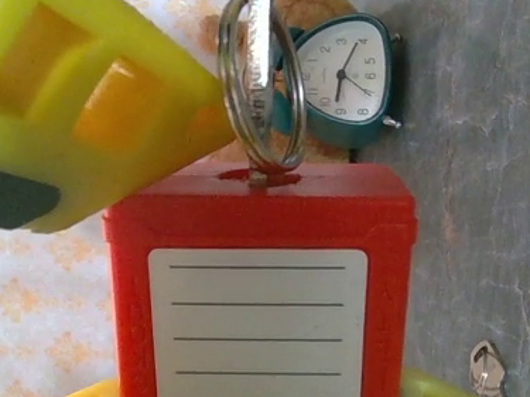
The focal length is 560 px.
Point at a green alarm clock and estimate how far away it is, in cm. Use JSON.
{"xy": [346, 51], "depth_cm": 39.8}
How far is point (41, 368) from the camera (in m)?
0.65
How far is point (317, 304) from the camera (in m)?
0.07
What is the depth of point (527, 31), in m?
0.25
